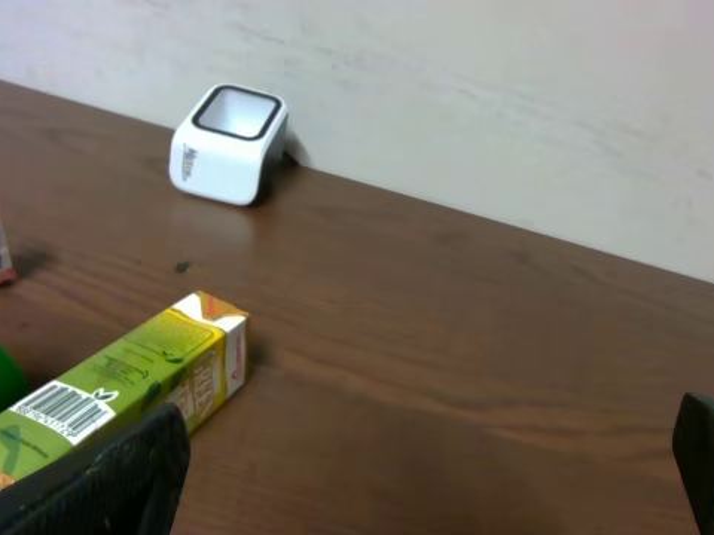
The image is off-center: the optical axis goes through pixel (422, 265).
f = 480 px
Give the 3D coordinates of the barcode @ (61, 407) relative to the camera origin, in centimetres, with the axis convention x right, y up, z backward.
(-14.8, -5.9, -19.6)
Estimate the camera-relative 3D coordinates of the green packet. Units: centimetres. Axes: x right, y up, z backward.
(-11.9, -4.7, -23.1)
